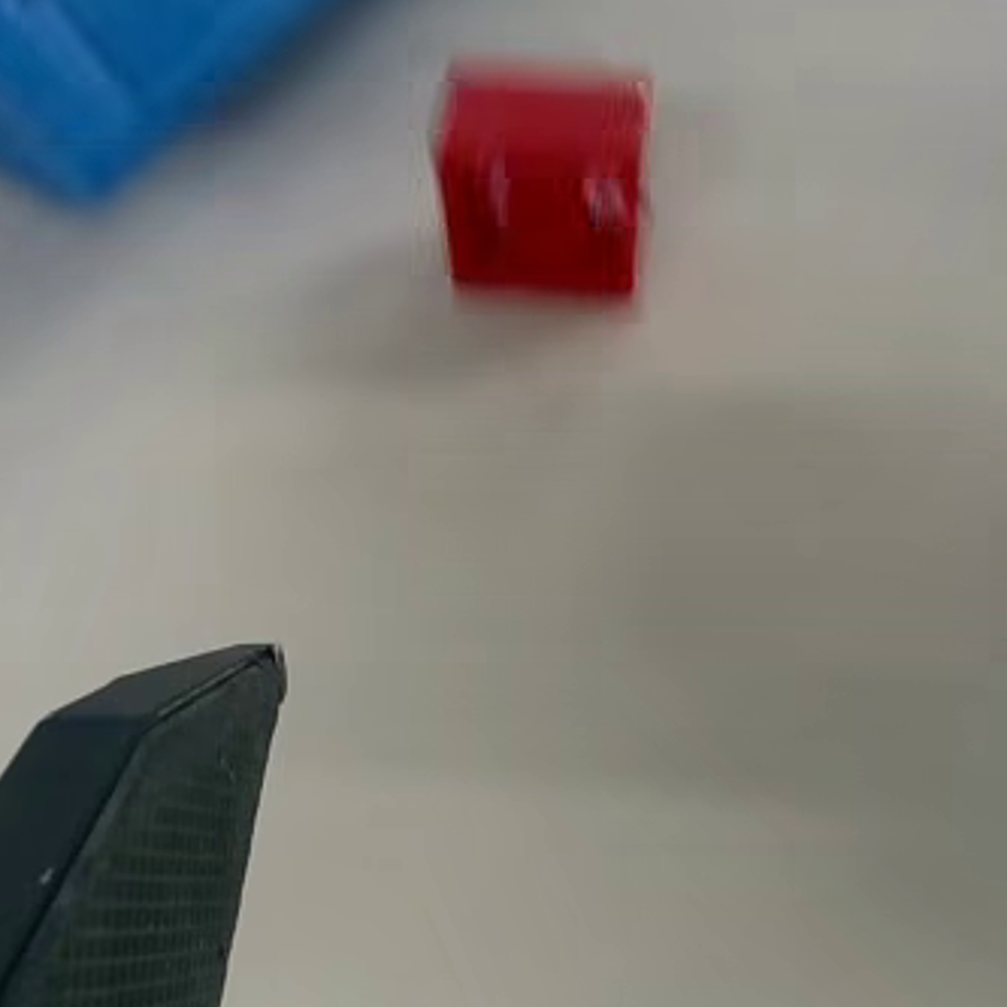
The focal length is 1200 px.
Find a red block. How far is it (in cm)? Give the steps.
Position in the image: (536, 146)
Edges: (531, 287), (548, 70)
Apparent size = sqrt((548 - 531)**2 + (287 - 70)**2) = 218 px
Physical size ~ 3.3 cm
Depth = focal length * physical size / apparent size = 1200 * 3.3 / 218 = 18.2 cm
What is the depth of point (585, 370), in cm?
18.9
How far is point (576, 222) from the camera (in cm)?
18.6
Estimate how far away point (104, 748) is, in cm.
7.1
